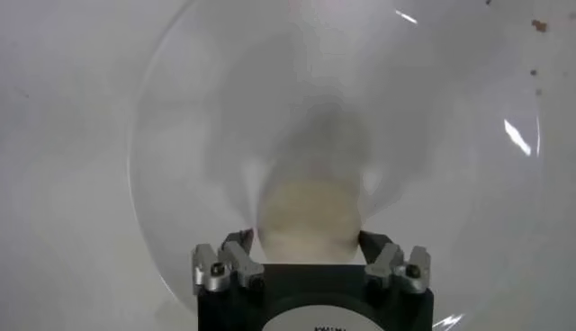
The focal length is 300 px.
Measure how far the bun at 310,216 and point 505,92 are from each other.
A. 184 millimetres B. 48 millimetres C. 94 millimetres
A
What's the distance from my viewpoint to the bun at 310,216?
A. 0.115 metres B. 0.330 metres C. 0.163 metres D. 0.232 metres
D
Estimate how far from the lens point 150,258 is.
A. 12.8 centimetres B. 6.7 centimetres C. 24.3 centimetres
C
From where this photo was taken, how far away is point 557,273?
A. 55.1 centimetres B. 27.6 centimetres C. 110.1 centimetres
B
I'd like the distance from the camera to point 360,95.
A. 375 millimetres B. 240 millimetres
B
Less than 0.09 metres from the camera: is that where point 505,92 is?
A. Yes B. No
B
